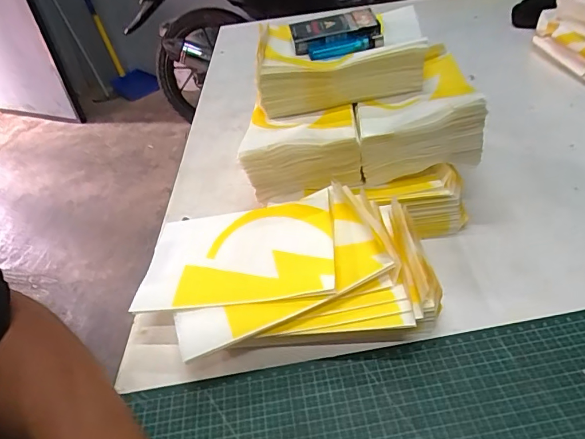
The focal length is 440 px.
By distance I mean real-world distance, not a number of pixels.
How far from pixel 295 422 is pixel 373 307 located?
0.332 feet

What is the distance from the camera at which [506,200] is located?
1.607 ft

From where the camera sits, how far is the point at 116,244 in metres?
1.646

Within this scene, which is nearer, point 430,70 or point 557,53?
point 430,70

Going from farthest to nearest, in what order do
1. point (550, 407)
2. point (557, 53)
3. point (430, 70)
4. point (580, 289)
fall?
point (557, 53)
point (430, 70)
point (580, 289)
point (550, 407)

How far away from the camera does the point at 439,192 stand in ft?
1.416

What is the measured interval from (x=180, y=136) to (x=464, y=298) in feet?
6.879

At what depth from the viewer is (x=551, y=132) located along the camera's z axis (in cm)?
59.9

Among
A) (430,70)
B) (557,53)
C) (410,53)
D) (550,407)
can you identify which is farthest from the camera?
(557,53)

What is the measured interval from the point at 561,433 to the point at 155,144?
2.234m

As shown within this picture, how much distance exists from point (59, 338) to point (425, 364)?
27.6cm

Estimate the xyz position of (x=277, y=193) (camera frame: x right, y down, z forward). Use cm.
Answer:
(-1.6, -2.8, 47.7)

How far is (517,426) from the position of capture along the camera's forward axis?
0.295m

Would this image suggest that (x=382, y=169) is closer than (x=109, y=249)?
Yes

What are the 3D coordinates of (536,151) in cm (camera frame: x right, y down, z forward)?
(31.6, -8.8, 56.9)

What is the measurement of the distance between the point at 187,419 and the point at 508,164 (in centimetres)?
46.7

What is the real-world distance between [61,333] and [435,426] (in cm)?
28.1

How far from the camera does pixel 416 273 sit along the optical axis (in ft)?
1.163

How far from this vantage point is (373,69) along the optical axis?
1.539 feet

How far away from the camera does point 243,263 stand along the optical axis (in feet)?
1.269

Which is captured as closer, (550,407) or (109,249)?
(550,407)

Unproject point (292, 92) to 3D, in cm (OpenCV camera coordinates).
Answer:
(0.0, -14.2, 49.2)

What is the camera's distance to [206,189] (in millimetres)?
579
